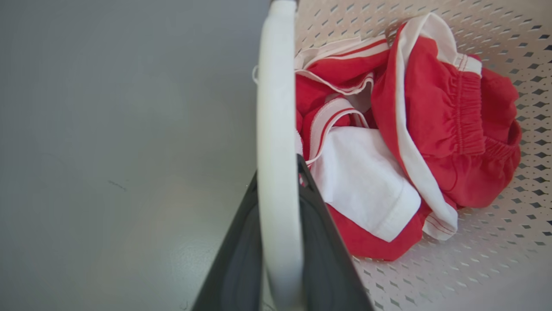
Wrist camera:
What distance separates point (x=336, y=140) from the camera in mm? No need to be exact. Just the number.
160
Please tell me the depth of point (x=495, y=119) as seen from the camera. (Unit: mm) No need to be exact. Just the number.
173
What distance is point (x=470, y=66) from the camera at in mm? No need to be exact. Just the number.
152
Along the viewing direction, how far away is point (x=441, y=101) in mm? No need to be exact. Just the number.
146
